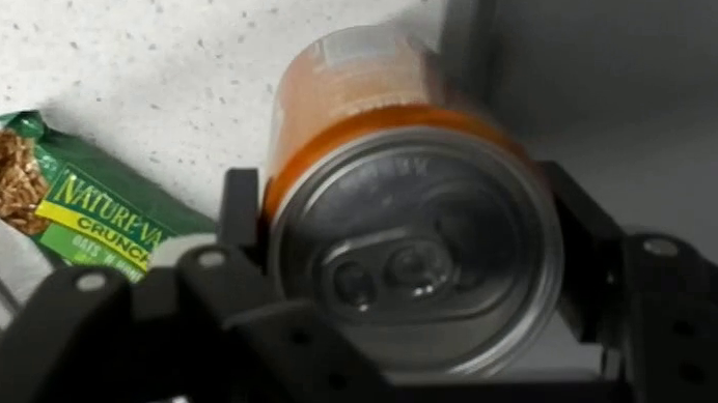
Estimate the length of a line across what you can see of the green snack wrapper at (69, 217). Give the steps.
True span ≈ 4.2 cm
Opposite edges: (49, 252), (108, 154)
Apparent span = √((108 - 49)² + (252 - 154)²) = 114 px
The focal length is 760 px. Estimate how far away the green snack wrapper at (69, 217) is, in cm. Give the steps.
Depth = focal length · true span / apparent span = 760 · 4.2 / 114 = 28.0 cm
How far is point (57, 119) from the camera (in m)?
0.287
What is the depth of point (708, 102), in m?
0.262
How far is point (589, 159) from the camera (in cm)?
27.4
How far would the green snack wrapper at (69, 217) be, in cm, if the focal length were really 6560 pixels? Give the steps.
Depth = focal length · true span / apparent span = 6560 · 4.2 / 114 = 241.7 cm
